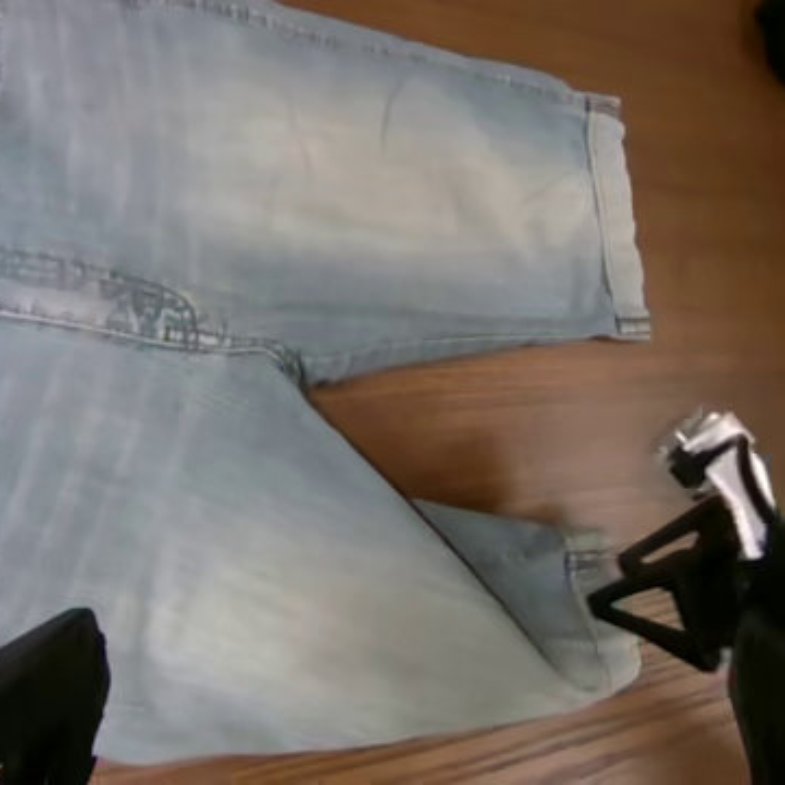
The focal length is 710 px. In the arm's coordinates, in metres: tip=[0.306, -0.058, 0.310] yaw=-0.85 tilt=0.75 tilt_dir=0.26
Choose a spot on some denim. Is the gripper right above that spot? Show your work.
Denim: pixel (184, 208)
Spot straight below the gripper: (198, 559)
Gap right in the image ~ -0.024 m
Gap up in the image ~ 0.205 m
Image right, in the arm's axes = (cos(yaw), sin(yaw)) = (cos(-0.85), sin(-0.85)) = (0.660, -0.751)
Image up, in the arm's axes = (-sin(yaw), cos(yaw)) = (0.751, 0.660)
Move = gap right * image right + gap up * image up = -0.024 * (0.660, -0.751) + 0.205 * (0.751, 0.660) = (0.138, 0.153) m
New position = tip + move = (0.306, -0.058) + (0.138, 0.153) = (0.444, 0.095) m
Length of the move = sqrt(0.138**2 + 0.153**2) = 0.206 m
Lined up (within 0.02 m)? 0.206 >= 0.02, so no
